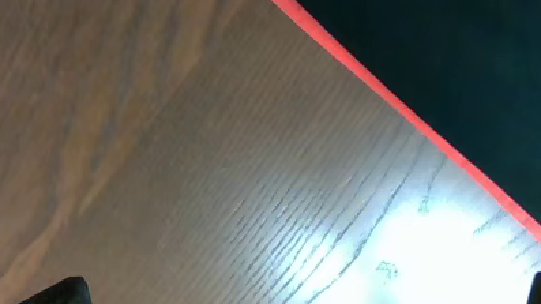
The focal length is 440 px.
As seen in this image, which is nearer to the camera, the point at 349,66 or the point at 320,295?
the point at 349,66

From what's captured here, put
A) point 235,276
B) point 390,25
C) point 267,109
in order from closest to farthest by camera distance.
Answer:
point 390,25
point 267,109
point 235,276

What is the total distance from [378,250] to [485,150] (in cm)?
9.8

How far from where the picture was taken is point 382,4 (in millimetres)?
253

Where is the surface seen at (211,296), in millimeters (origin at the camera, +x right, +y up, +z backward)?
(-41, -103, -320)

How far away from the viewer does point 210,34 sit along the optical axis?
0.883 ft

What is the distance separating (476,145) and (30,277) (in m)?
0.318

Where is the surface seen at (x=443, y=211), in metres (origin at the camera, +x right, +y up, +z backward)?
(0.118, -0.041, -0.292)

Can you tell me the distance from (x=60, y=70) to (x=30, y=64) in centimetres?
1.8

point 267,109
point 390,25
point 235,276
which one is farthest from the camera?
point 235,276

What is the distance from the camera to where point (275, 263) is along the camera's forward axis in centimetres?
31.0

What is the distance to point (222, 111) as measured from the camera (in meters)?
0.282

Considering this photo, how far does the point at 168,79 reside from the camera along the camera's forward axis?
27.8cm

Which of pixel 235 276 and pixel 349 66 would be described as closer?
pixel 349 66

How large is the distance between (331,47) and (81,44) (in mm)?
152

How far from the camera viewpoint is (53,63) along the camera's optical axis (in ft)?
0.919

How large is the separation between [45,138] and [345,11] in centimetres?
20.5

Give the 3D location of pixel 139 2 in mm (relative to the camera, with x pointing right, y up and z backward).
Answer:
(-76, 88, -266)

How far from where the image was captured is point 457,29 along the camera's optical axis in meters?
0.253

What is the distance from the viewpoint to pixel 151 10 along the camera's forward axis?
0.267m

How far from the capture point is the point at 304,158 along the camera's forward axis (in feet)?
0.942

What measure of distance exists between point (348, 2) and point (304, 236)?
155mm

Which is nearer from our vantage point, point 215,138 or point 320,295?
point 215,138
